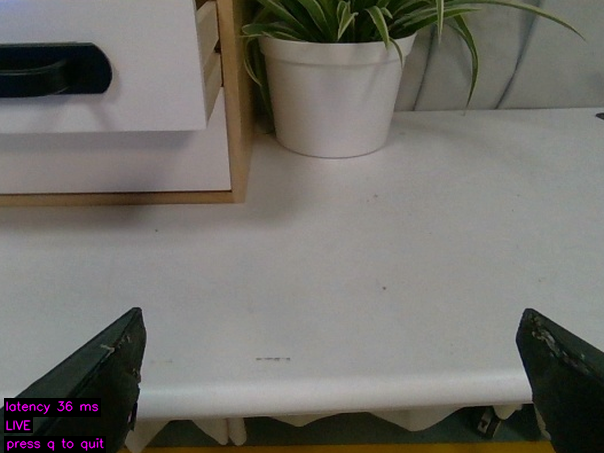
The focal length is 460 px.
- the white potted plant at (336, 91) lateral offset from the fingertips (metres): right 0.045
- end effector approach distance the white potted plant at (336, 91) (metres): 0.408
